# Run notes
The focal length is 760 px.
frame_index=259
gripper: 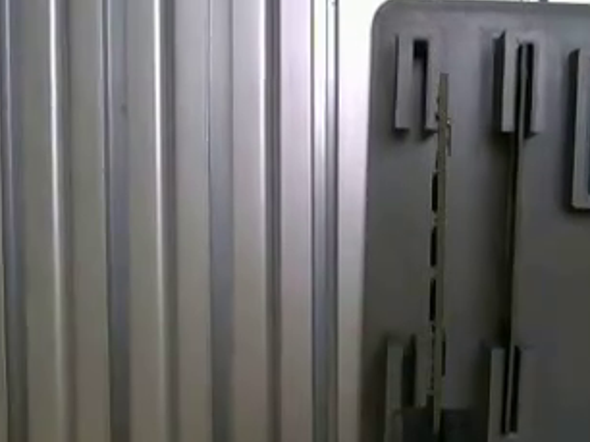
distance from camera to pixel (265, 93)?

approximately 29.0 cm

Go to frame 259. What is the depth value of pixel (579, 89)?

approximately 26.0 cm

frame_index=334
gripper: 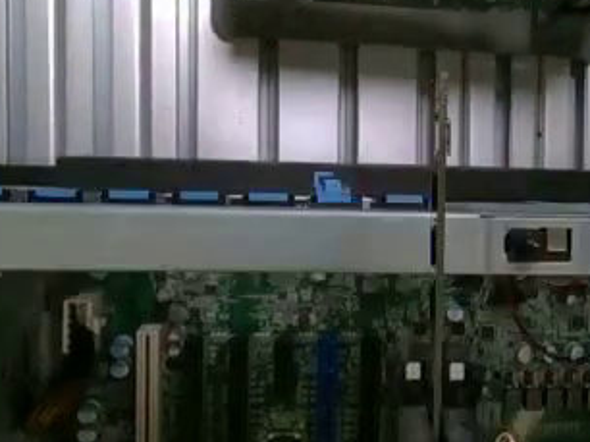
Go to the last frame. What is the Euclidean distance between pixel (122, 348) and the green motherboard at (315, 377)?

approximately 9.0 cm

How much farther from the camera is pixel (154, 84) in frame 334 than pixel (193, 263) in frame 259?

7.5 cm

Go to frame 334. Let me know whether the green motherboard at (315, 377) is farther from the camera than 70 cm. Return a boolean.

false

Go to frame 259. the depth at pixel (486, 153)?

approximately 27.5 cm

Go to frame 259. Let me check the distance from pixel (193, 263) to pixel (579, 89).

approximately 15.6 cm

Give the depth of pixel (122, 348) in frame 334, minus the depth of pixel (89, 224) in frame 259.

5.5 cm

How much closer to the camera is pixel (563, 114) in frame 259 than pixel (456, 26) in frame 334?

9.4 cm

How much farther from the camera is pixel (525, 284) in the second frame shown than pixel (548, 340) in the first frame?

8.6 cm

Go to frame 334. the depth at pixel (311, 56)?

approximately 37.3 cm

